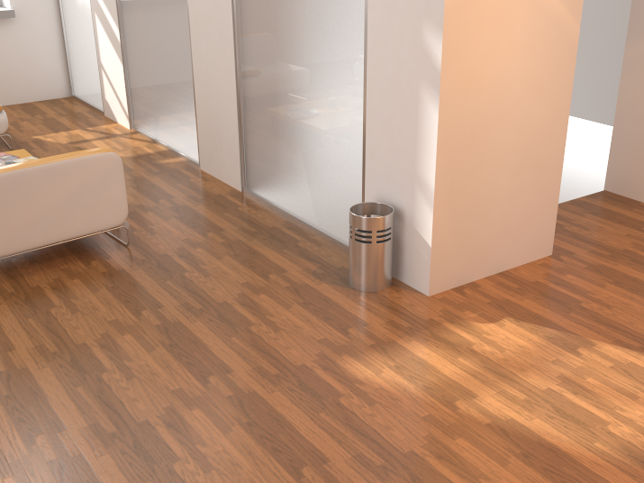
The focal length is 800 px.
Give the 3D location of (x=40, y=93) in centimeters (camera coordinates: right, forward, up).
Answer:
(-317, 898, 166)

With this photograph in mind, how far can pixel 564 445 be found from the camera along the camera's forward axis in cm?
321

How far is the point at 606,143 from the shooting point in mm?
10287

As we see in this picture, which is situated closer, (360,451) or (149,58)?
(360,451)

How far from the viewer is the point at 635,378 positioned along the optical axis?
3.67 m

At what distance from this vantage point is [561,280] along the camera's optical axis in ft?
15.1

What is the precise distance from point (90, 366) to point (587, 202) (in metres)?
3.75

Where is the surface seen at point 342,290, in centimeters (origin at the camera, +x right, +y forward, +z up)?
(12, 452, -28)

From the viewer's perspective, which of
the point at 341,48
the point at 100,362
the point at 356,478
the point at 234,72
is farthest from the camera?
the point at 234,72

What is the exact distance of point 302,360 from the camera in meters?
3.82

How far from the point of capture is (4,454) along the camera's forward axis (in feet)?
10.4

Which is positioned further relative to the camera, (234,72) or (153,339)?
(234,72)

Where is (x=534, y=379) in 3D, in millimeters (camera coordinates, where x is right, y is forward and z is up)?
(974, 3658, -634)

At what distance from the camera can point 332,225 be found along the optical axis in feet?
16.9

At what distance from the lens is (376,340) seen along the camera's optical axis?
3999 mm

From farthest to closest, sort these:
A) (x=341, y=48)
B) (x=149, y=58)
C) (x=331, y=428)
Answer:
(x=149, y=58)
(x=341, y=48)
(x=331, y=428)

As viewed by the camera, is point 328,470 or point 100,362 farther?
point 100,362

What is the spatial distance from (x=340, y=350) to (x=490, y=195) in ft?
4.19

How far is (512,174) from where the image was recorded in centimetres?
451

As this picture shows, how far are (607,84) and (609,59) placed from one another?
226 millimetres

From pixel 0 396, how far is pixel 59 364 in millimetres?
329

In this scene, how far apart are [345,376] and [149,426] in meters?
0.93

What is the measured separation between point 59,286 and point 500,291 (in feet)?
8.28
